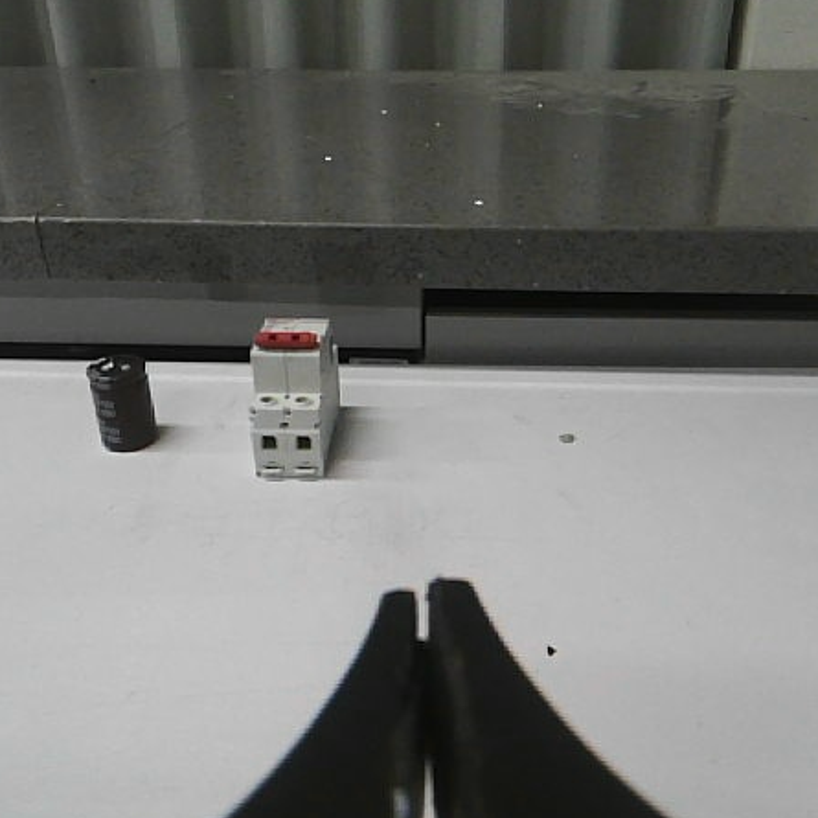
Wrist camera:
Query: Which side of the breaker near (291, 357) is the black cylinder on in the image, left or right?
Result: left
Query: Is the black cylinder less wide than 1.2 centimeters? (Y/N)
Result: N
